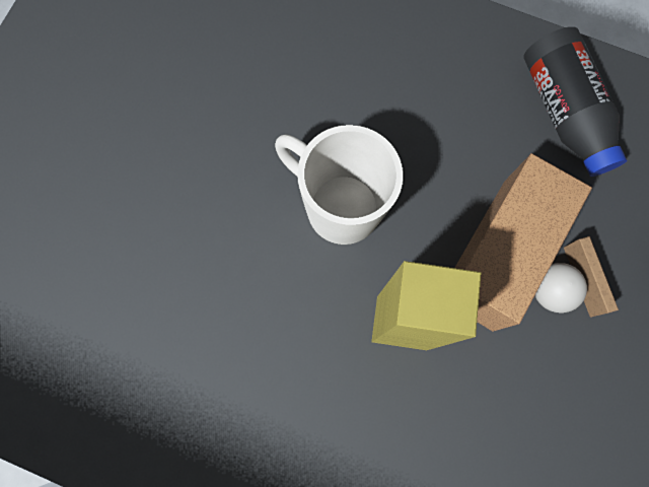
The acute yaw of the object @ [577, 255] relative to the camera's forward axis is 20 deg.
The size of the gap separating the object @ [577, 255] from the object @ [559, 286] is 0.4cm.
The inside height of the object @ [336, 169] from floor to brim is 8.1cm.
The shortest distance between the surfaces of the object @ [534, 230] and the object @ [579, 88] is 3.4cm.
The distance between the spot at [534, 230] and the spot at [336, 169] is 16.4cm.
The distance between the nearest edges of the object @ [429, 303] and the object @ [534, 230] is 0.8cm.
